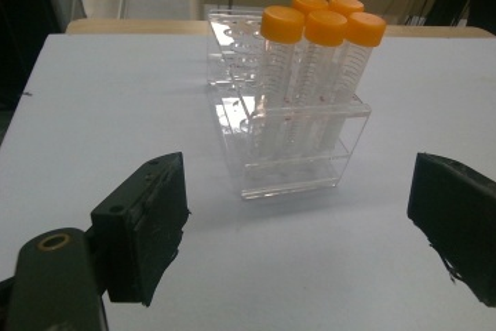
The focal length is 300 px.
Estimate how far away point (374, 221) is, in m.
0.217
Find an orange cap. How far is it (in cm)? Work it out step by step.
Pixel: (283, 18)
Edge pixels: (262, 20), (302, 28)
Apparent size = √((302 − 262)² + (28 − 20)²) = 41 px
Physical size ≈ 1.9 cm
Depth = focal length × physical size / apparent size = 300 × 1.9 / 41 = 13.9 cm
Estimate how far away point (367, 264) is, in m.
0.192
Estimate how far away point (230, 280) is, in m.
0.172
